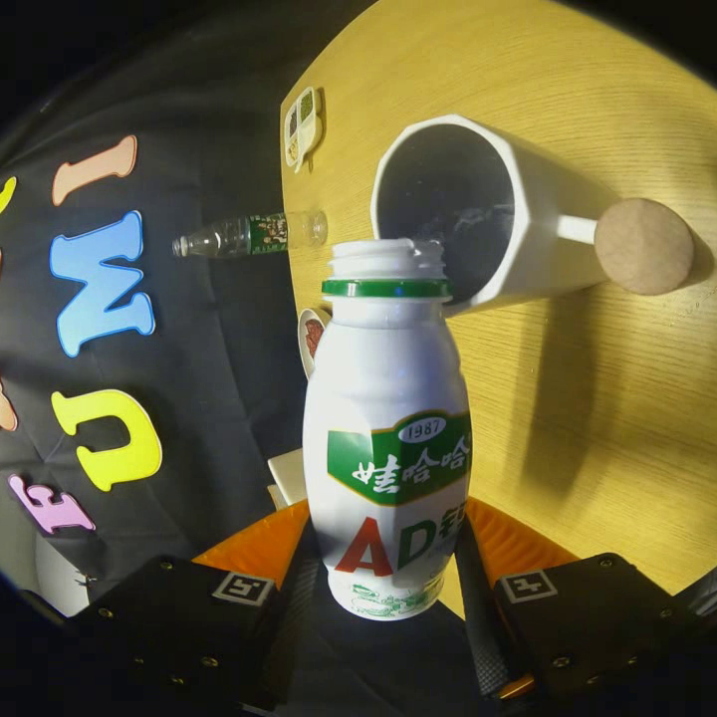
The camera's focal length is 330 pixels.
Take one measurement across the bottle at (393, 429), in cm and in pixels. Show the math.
Real size: about 5.0 cm
Edge pixels: (304, 429), (470, 429)
Size in pixels = 470 - 304 = 166 px
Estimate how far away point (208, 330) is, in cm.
66.2
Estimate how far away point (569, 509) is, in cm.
22.3
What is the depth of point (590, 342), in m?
0.180
